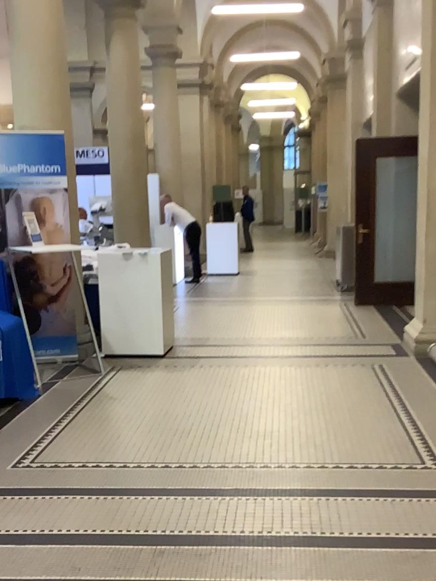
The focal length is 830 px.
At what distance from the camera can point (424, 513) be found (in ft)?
12.1

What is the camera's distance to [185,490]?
411cm

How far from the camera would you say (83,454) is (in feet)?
15.2

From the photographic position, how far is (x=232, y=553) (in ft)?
11.1

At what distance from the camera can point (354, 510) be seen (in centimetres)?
378

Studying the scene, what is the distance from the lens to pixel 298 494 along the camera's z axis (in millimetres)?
3998

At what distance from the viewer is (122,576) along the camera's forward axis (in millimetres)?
3175
